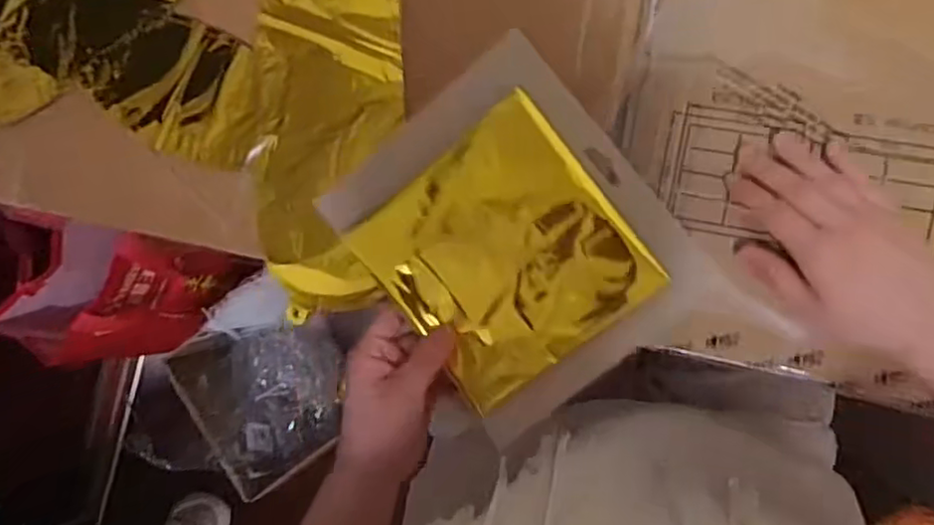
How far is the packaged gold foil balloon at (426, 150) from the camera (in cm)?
40.2
